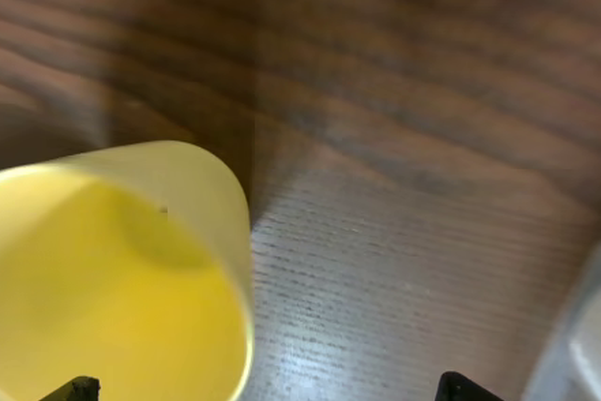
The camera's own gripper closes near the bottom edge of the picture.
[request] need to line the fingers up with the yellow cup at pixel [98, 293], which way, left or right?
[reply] left
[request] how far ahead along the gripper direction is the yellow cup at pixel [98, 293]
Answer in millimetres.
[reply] approx. 58 mm
